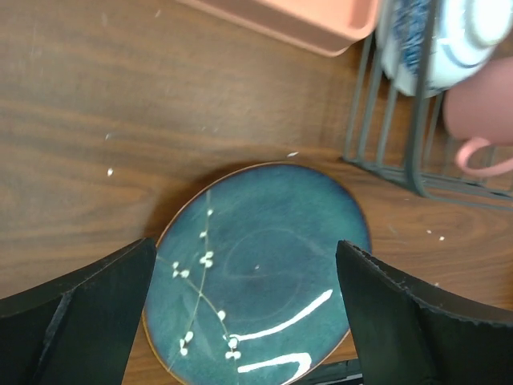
how far ahead of the gripper tips is the pink mug seen at (481, 113) along its axis
Roughly is fine. Reply in plain English.
Answer: About 16 centimeters, forward only.
Looking down from my wrist, is the pink mug seen at (481, 113) off to my left?
Answer: nope
